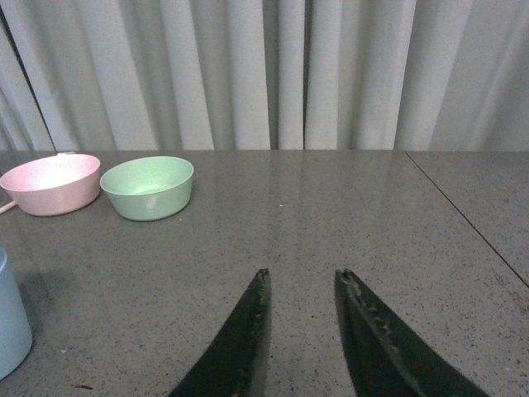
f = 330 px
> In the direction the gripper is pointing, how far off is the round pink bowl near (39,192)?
27.0 centimetres
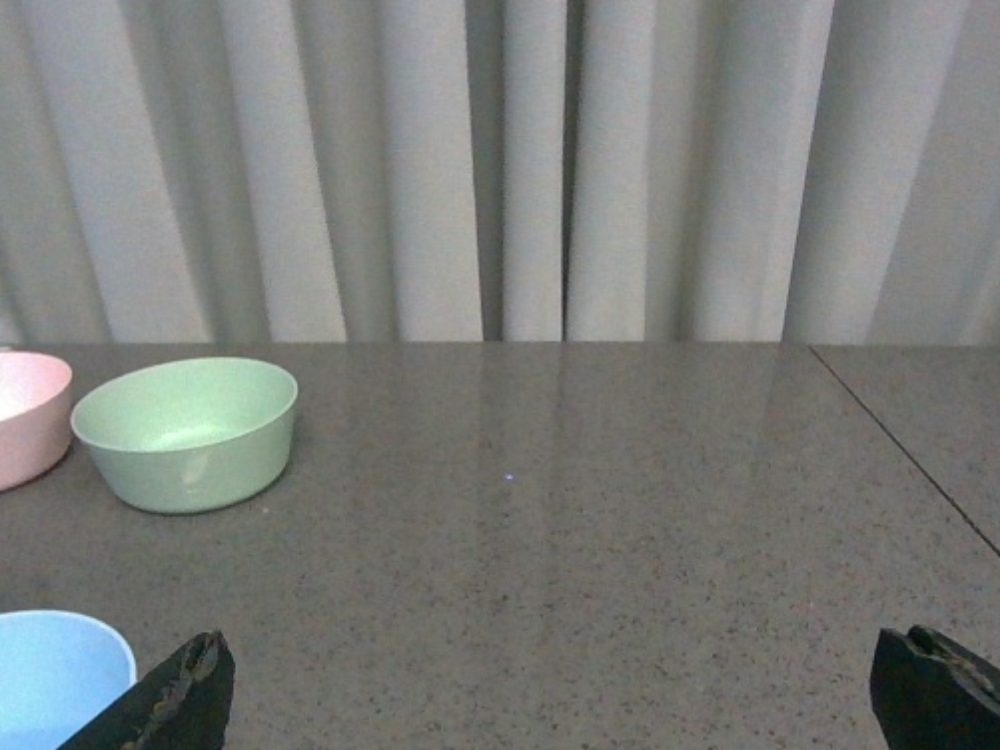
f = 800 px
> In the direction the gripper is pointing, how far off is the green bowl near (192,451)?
25.9 centimetres
